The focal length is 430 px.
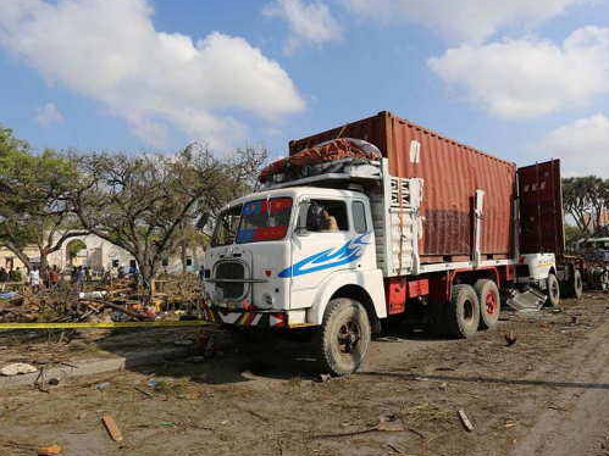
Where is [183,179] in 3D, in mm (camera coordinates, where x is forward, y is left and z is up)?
(19049, 5406, 2154)

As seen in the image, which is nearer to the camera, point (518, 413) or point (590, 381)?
point (518, 413)

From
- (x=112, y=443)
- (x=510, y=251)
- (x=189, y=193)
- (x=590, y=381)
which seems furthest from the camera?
(x=189, y=193)

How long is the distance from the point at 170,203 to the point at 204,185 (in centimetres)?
173

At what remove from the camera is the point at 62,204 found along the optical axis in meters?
21.4

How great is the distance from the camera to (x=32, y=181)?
17162 millimetres

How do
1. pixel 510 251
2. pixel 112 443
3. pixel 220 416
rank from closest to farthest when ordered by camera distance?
pixel 112 443, pixel 220 416, pixel 510 251

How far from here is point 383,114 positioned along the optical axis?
7270 millimetres

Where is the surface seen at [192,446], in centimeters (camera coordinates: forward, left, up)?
(383, 101, -196)

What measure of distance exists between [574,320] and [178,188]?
15.4 m

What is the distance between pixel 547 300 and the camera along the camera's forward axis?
13.3 meters

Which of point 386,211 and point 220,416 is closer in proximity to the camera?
point 220,416

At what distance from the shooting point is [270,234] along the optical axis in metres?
5.83

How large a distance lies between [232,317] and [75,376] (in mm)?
2387

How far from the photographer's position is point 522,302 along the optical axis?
39.5 ft

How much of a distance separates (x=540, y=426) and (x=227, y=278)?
3.91 metres

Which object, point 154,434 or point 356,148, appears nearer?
point 154,434

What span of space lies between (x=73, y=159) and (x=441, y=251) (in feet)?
64.1

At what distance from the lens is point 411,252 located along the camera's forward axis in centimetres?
732

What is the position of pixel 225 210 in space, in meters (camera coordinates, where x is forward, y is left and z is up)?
(6.78, 1.26, 0.28)

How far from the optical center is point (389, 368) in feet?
21.1

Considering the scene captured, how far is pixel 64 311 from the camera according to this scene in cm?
932

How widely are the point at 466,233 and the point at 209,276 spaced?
5.43 meters
